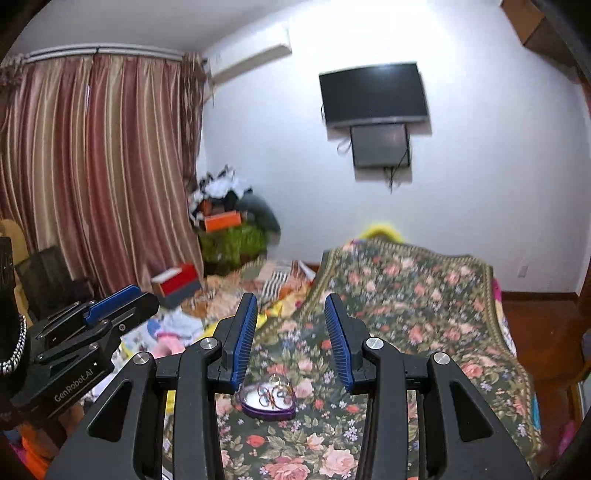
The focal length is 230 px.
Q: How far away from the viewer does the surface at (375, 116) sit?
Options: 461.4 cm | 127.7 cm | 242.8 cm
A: 127.7 cm
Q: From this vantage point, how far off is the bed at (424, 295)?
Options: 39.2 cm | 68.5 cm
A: 68.5 cm
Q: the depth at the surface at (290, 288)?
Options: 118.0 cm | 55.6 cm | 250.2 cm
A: 118.0 cm
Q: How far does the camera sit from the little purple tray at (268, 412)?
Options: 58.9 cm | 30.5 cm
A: 30.5 cm
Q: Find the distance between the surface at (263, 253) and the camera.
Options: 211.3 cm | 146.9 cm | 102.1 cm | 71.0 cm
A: 211.3 cm
